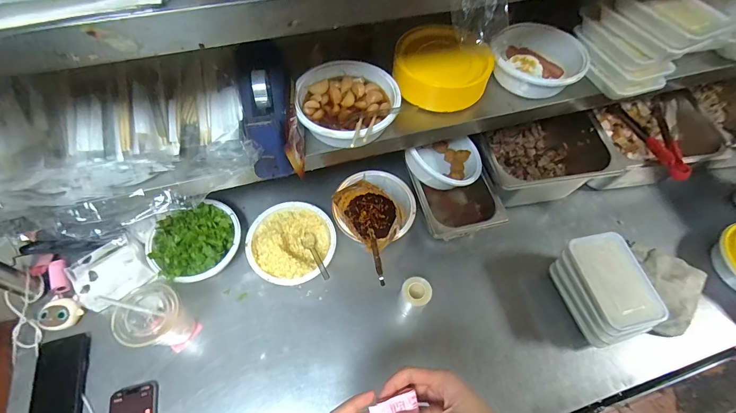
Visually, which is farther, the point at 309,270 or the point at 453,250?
the point at 453,250

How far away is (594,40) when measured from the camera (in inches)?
24.34

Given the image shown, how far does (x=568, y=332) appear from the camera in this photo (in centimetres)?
71.8

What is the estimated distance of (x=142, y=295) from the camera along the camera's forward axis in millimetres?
547

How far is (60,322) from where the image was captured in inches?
24.86

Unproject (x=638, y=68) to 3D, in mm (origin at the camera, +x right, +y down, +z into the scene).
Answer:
(456, -233, 591)

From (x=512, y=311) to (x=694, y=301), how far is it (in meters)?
0.357

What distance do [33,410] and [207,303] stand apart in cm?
29.8

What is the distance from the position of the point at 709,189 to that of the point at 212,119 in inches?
44.02

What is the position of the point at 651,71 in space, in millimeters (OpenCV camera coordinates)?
(477, -227, 590)

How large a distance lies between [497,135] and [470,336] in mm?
497

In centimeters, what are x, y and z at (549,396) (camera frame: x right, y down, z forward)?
(32.7, 34.4, 63.1)

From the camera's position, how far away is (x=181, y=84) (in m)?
0.604

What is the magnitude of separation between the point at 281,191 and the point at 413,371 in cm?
53.3

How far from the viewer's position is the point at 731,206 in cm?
83.5

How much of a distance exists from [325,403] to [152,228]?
47.2 centimetres

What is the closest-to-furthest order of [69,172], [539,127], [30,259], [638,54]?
[69,172], [638,54], [30,259], [539,127]

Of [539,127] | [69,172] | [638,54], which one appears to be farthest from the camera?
[539,127]

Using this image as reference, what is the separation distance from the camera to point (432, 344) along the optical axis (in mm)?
668

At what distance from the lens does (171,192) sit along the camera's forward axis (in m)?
0.523

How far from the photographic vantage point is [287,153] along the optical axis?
1.636 ft

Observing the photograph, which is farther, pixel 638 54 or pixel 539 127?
pixel 539 127

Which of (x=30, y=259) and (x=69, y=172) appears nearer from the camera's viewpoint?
(x=69, y=172)
